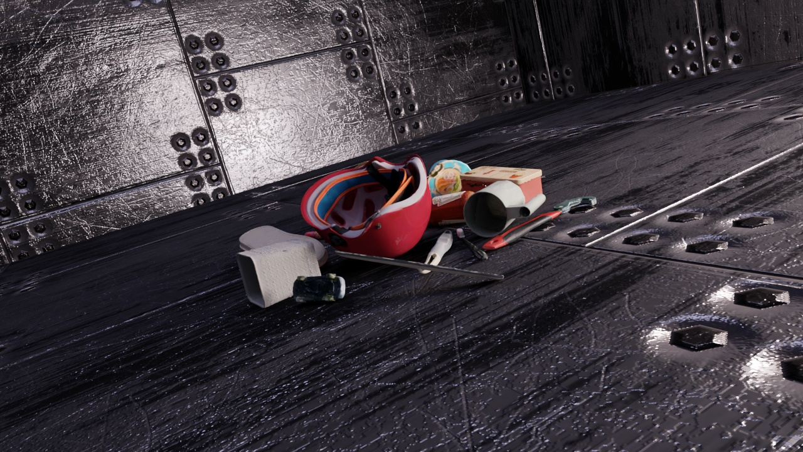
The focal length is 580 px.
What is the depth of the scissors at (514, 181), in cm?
131.8
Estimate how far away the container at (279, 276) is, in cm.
99.3
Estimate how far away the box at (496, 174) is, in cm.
122.2
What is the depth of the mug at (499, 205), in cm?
103.4
